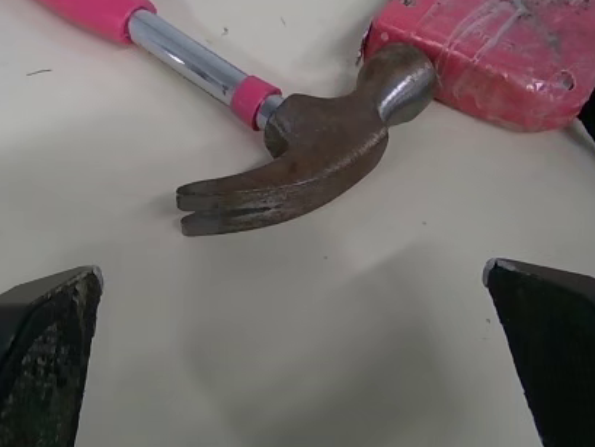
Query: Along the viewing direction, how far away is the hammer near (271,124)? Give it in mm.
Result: 124 millimeters
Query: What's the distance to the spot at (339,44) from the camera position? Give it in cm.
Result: 15.5 centimeters
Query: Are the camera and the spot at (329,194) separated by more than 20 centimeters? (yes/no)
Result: No
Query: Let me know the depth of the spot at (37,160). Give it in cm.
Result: 12.3 centimeters
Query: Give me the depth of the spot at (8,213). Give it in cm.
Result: 11.5 centimeters
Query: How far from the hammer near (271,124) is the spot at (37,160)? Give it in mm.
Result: 53 millimeters
